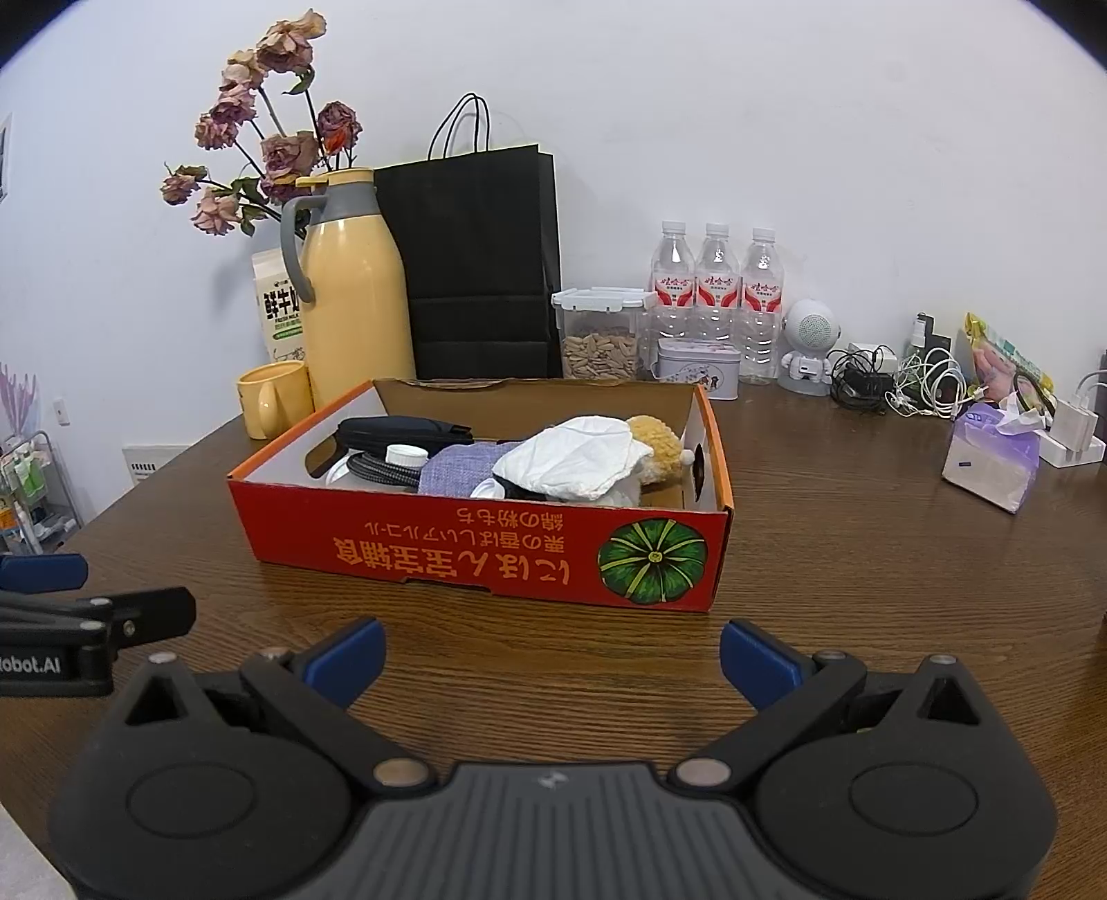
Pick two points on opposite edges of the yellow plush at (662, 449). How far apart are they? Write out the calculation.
Real span ≈ 5.0 cm
Opposite edges: (655, 418), (670, 479)
Apparent span = √((670 − 655)² + (479 − 418)²) = 63 px
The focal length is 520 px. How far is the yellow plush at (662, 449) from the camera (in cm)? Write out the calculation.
Depth = focal length × real span / apparent span = 520 × 5.0 / 63 = 41.3 cm
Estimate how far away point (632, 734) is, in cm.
22.0
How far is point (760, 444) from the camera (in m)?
0.51
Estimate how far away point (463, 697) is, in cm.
24.4
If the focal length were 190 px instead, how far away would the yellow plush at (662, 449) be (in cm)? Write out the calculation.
Depth = focal length × real span / apparent span = 190 × 5.0 / 63 = 15.1 cm
